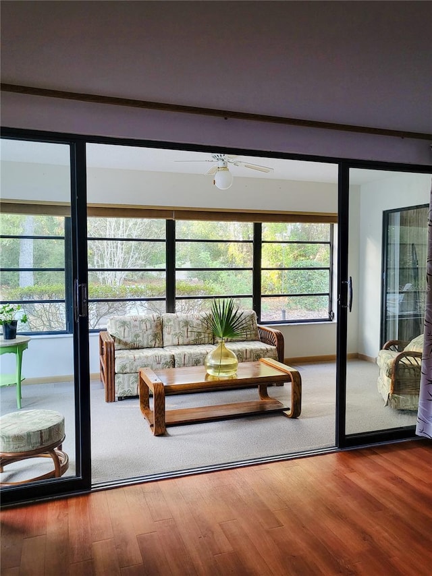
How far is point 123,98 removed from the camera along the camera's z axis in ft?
7.71

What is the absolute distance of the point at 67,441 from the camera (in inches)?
101

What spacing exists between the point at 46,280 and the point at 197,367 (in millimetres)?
2050

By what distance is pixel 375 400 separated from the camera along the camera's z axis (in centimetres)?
332

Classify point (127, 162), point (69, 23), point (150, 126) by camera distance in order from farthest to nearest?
1. point (127, 162)
2. point (150, 126)
3. point (69, 23)

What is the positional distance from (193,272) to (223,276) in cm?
41

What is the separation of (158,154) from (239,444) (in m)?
2.87

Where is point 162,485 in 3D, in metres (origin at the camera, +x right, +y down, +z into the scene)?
(-0.32, 1.18, 2.60)

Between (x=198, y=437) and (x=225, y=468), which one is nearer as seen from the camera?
(x=225, y=468)

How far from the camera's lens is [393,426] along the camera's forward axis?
3.29 metres

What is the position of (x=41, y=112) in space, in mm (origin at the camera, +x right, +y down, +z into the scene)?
(-927, -931, 2309)

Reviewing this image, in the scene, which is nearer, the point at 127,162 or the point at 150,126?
the point at 150,126

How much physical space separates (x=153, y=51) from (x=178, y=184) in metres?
3.47

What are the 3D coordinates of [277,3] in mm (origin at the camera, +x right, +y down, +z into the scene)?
(218, -1005, 1531)

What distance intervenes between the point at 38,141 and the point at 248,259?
12.2 feet

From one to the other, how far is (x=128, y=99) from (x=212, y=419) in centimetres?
259

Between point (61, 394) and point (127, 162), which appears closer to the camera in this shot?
point (61, 394)

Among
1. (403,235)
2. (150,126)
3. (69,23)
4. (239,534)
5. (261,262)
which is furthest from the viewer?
(261,262)

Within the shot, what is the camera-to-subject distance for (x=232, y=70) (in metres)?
2.05

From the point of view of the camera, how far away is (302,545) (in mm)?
2020

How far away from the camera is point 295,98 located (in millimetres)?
2395

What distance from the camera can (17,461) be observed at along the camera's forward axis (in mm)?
2518

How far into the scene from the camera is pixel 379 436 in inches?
125
